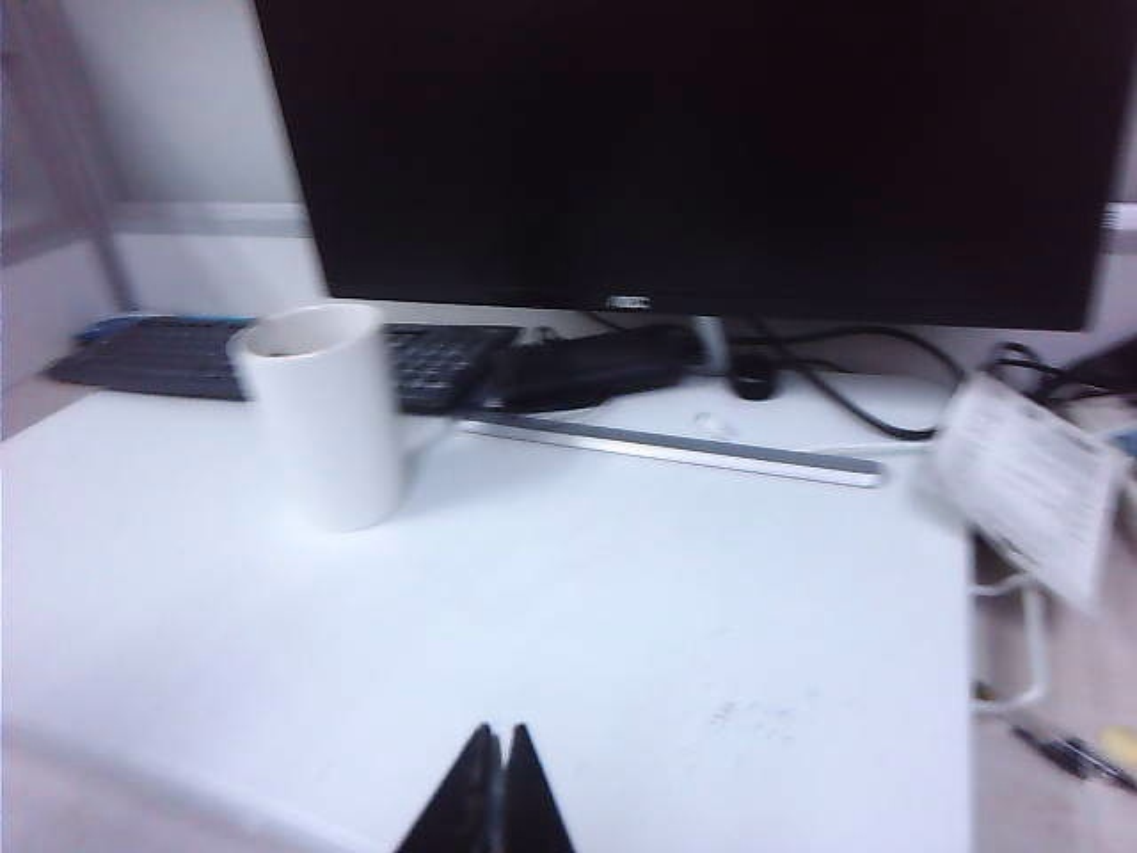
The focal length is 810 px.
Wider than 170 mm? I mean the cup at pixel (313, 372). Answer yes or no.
no
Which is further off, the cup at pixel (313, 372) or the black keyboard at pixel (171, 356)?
black keyboard
